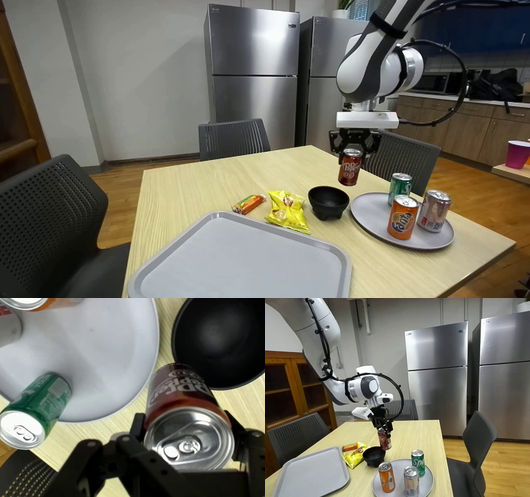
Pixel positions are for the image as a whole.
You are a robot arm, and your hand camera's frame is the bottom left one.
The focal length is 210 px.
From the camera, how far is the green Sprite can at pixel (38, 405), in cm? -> About 24.3cm.
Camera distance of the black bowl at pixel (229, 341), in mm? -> About 275mm.
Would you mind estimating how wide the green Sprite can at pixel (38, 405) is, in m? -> About 0.055m.
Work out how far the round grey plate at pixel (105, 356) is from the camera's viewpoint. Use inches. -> About 11.8in.
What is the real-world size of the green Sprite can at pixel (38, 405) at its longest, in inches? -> About 4.4in.
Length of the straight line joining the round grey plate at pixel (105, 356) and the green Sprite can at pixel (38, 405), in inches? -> About 4.4in.
